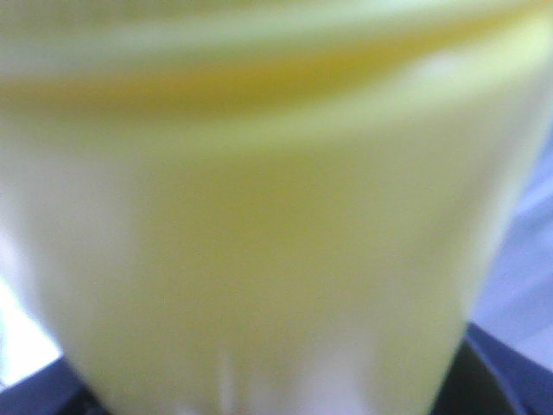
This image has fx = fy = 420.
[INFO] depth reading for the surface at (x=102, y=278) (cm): 7.5
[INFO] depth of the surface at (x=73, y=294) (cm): 7.5
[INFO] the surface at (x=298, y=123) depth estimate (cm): 23.3
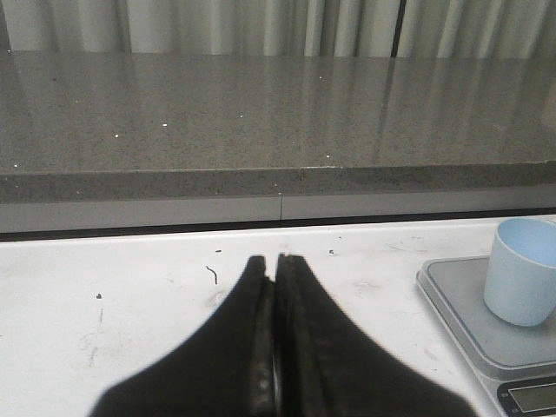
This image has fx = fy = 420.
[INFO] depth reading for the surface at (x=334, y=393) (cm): 6.0
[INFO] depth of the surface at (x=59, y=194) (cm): 52.7
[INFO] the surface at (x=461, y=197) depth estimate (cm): 62.2
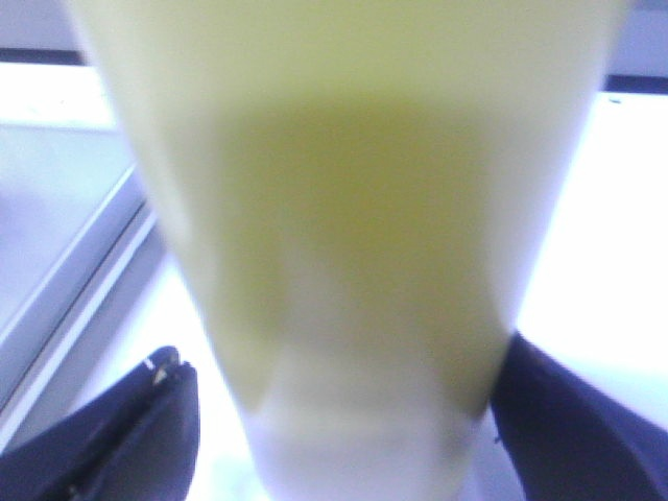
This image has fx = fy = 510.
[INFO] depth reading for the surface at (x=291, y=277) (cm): 6.9
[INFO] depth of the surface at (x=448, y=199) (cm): 6.4
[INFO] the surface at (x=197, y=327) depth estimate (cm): 18.7
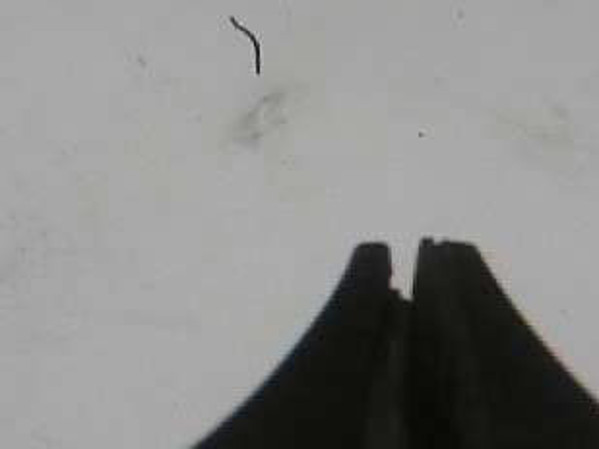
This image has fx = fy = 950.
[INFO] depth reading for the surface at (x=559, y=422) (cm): 7.9
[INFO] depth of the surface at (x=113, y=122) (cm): 41.2
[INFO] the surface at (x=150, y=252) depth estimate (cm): 38.4
